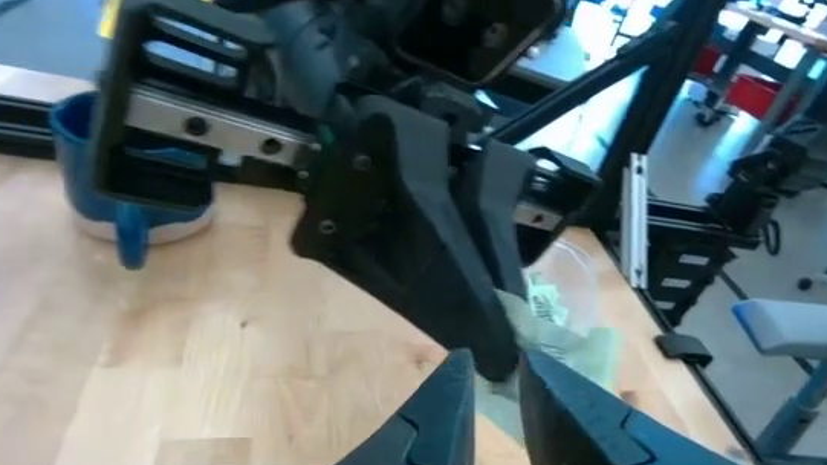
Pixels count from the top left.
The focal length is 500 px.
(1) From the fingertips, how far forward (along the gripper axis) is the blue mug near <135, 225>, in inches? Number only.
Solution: 8.3
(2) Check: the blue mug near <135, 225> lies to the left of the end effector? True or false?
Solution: true
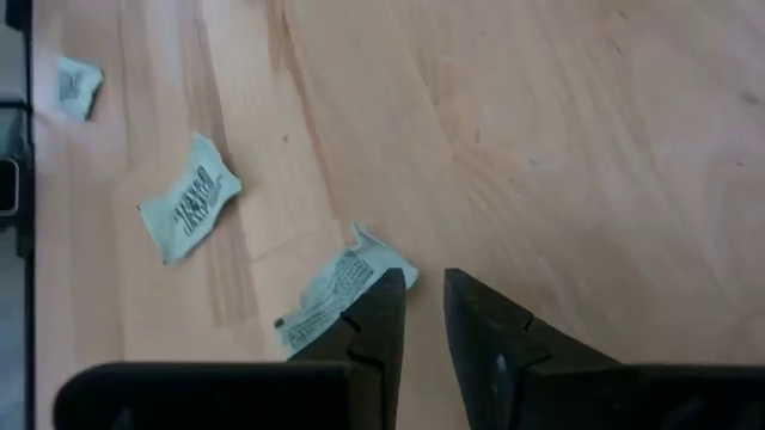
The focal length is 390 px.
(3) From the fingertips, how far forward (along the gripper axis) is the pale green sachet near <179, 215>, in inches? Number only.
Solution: 3.1
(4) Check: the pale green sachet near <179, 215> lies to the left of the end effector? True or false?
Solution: true
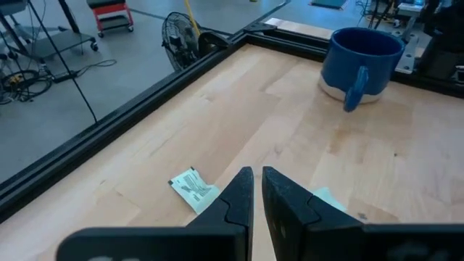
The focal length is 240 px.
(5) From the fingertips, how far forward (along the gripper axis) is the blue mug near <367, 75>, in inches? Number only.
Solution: 9.5
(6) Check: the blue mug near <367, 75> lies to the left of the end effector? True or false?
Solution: false
